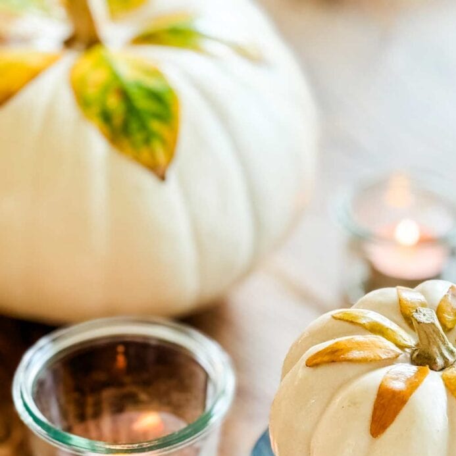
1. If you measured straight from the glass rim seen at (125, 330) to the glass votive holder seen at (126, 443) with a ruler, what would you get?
71 millimeters
